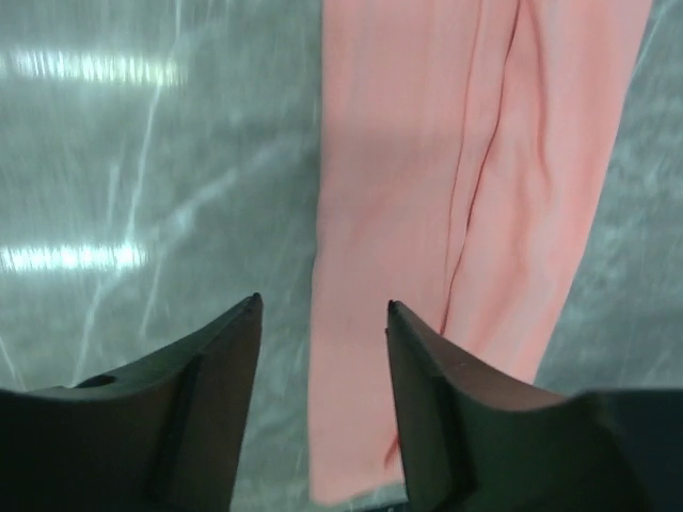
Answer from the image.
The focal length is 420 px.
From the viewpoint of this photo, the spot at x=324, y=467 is 32.7cm away.
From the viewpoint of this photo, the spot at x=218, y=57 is 22.5cm away.
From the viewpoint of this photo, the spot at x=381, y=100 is 25.5cm away.
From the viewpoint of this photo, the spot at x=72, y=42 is 20.4cm away.
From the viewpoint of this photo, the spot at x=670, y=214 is 36.4cm away.
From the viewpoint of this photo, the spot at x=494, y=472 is 5.3cm away.
